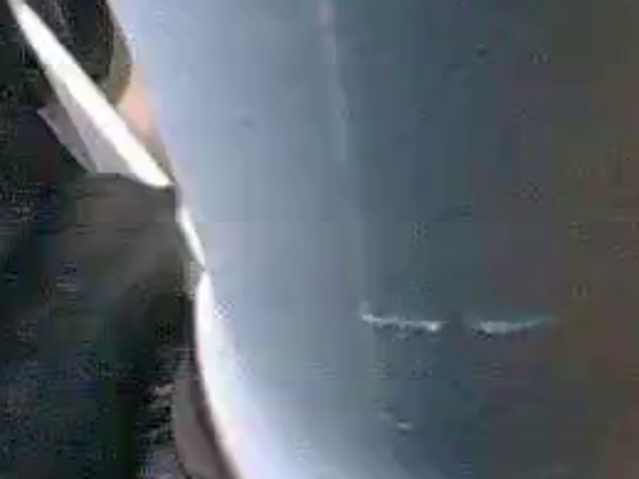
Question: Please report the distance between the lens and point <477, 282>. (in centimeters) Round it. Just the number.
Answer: 5

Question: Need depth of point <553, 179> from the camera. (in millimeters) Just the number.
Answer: 48

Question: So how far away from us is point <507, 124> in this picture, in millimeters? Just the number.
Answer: 46

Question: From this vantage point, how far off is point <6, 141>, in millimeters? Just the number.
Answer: 194

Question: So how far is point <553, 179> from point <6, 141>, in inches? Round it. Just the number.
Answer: 6

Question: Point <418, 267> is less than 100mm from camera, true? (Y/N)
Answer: Y

